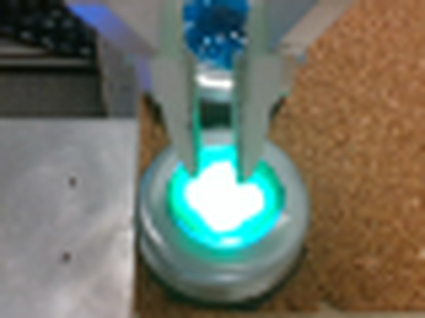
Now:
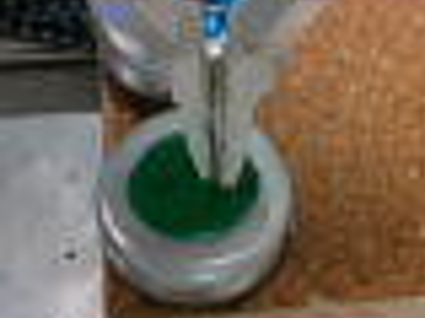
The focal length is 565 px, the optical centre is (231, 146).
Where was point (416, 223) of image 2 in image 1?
[416, 246]
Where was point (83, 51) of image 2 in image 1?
[83, 58]
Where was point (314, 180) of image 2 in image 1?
[326, 201]
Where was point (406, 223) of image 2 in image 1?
[406, 246]
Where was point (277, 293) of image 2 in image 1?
[288, 299]
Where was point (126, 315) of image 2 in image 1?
[152, 308]
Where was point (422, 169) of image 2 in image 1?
[422, 199]
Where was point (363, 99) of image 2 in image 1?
[372, 132]
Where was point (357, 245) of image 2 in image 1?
[362, 261]
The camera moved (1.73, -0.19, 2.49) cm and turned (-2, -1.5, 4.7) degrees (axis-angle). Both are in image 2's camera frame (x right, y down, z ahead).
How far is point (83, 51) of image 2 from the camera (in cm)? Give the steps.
Same point in image 1: (83, 58)
Lens distortion: small
Corrected for the turn = (83, 58) rotated by (2, 1.5, -4.7) degrees = (90, 50)
Shift in x = 90 − 83 = 7 px, too small to triangulate
Depth by eye ≈ 179.2 cm
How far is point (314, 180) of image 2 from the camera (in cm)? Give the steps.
Same point in image 1: (326, 201)
Lens distortion: small
Corrected for the turn = (326, 201) rotated by (2, 1.5, -4.7) degrees = (344, 173)
Shift in x = 344 − 314 = 30 px
Pixels from centre = 344 − 231 = 113 px
Depth = (focal length × move right − pixels from centre × move ahead) / shift = (565 × 1.73 − 113 × 2.49) / 30 = (977.45 − 281.37) / 30 = 696.08 / 30 = 23.2 cm
